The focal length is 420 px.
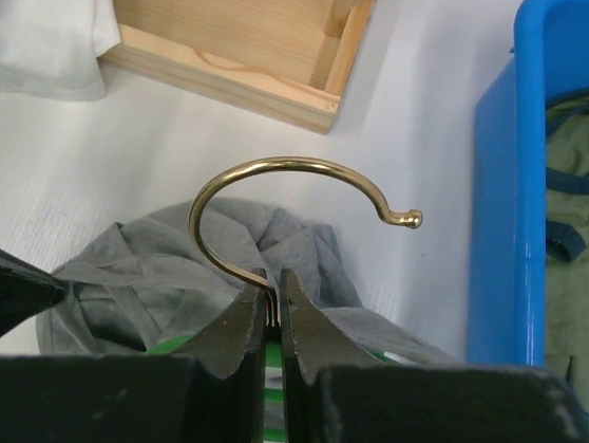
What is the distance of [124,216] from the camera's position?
36.0 centimetres

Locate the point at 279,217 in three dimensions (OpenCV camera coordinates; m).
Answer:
(-0.013, -0.004, 0.354)

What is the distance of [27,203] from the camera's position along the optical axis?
0.355m

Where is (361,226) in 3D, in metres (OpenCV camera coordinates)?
(0.060, 0.005, 0.375)

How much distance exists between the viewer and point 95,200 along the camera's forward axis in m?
0.360

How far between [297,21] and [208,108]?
12.0 cm

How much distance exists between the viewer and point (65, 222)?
35.6cm

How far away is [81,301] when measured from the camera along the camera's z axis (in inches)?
11.82

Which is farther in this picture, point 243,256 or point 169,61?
point 169,61

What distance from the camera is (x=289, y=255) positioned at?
1.068 ft

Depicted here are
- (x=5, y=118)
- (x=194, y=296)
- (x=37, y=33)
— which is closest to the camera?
(x=194, y=296)

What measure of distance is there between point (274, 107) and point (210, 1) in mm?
131

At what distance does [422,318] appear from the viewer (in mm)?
368

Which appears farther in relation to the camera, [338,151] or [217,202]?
[338,151]

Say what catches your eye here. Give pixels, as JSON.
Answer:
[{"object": "brass hook", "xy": [286, 160]}]

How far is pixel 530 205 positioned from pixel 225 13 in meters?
0.312

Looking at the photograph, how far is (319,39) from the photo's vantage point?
0.392 meters

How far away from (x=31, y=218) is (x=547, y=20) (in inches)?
17.21
